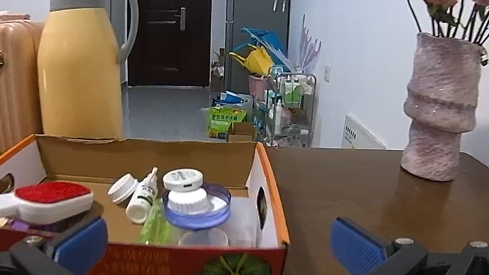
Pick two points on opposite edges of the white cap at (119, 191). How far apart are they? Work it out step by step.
True span: about 4.0 cm
Endpoints: (111, 200), (134, 177)
Span in pixels = sqrt((134 - 111)^2 + (200 - 177)^2) = 33 px
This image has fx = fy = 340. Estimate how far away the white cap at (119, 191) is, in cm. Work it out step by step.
Depth = focal length * true span / span in pixels = 340 * 4.0 / 33 = 41.2 cm
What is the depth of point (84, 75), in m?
0.484
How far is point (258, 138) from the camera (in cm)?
245.1
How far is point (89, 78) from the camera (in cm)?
48.9
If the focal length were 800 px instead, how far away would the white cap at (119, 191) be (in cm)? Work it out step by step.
Depth = focal length * true span / span in pixels = 800 * 4.0 / 33 = 97.0 cm
